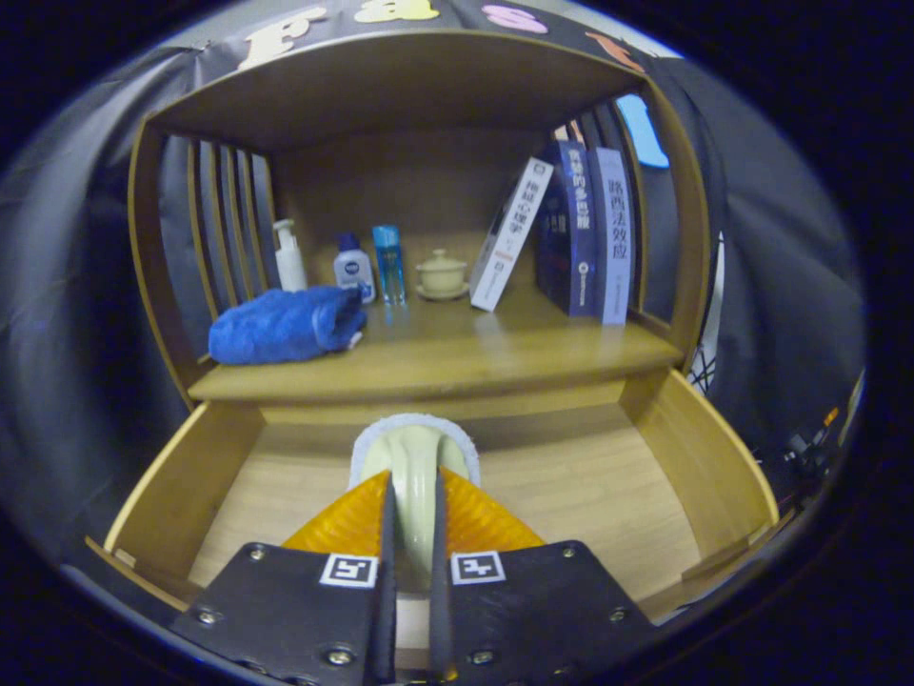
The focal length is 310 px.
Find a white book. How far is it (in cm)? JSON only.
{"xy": [511, 232], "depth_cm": 35.3}
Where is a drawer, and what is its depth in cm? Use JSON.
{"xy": [182, 491], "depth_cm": 20.9}
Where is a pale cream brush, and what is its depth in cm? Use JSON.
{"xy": [412, 457], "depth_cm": 14.1}
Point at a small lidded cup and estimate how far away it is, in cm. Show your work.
Position in the image: (441, 274)
Endpoints: (418, 274), (465, 274)
Size in the image = 465 - 418 = 47 px
Physical size ≈ 7.0 cm
Distance = focal length * physical size / size in the image = 310 * 7.0 / 47 = 46.2 cm
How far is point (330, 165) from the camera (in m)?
0.447
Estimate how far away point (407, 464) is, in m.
0.137
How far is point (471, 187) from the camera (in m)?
0.471
